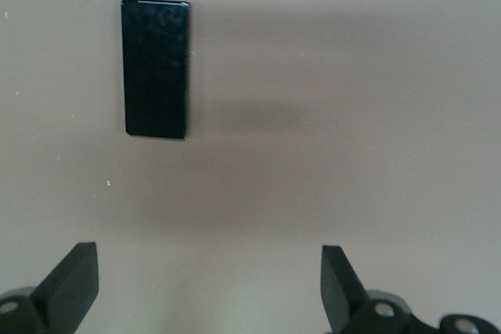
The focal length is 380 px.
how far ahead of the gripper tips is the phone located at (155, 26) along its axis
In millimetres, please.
262 millimetres.
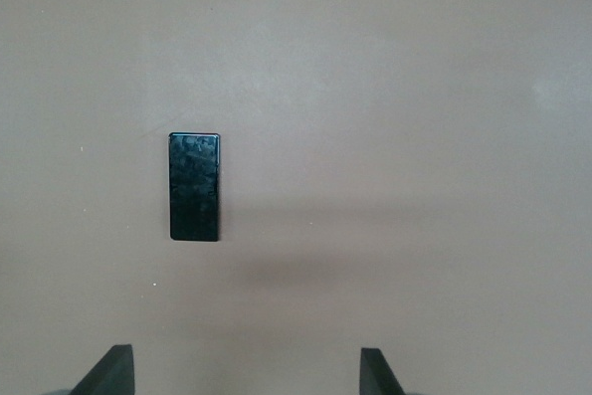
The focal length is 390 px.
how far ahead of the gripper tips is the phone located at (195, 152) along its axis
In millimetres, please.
403 millimetres.
